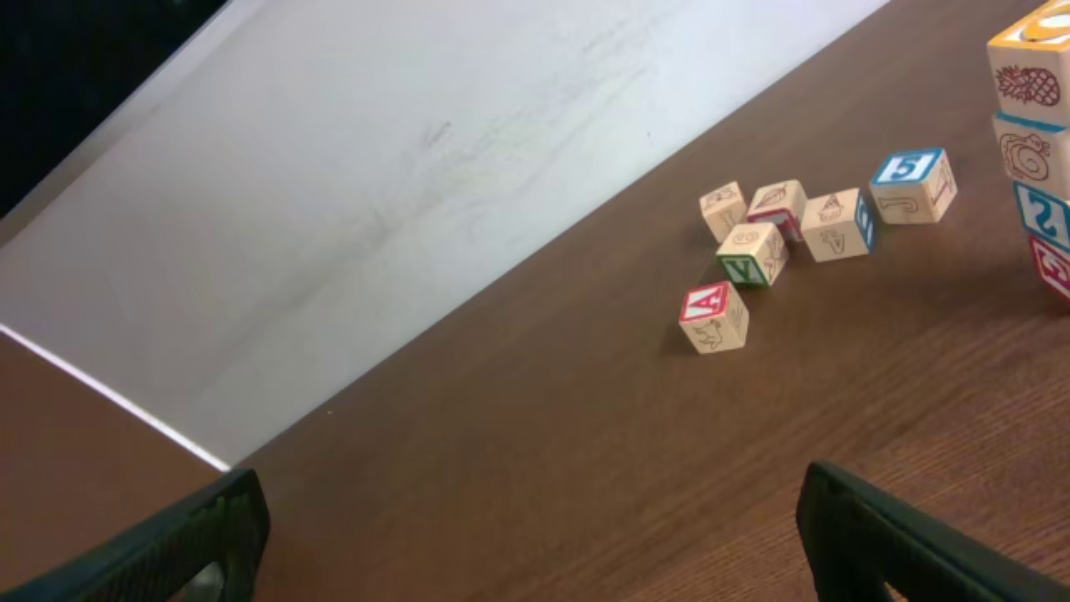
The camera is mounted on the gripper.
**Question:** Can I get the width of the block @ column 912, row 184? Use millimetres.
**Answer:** 46 mm

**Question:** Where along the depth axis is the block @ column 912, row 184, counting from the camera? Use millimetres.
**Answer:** 298 mm

